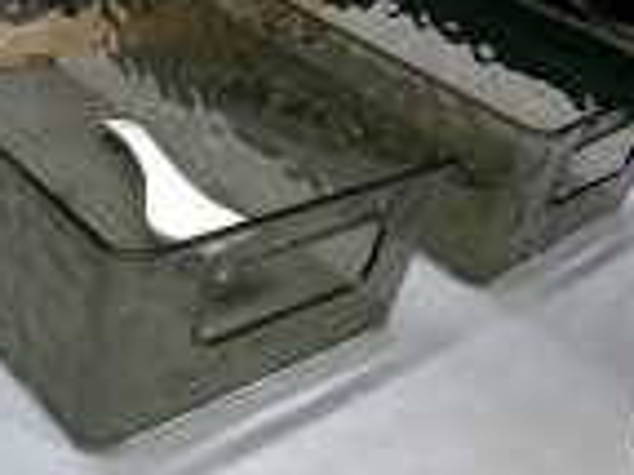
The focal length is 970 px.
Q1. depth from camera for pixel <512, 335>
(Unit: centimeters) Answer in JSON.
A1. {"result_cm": 41}

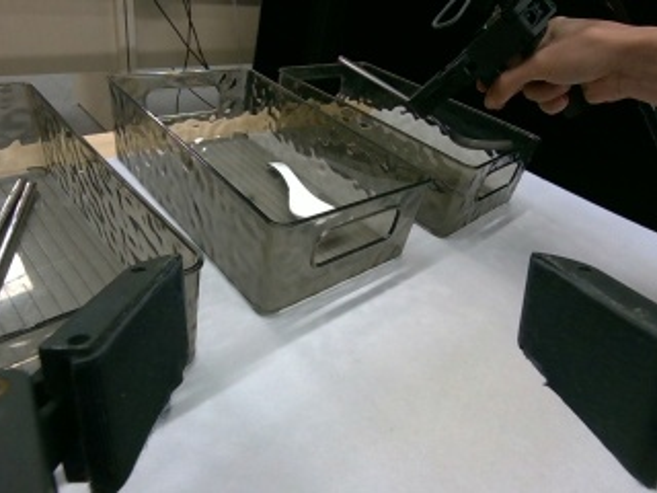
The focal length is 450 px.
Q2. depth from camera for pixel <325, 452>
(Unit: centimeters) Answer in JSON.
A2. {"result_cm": 23}

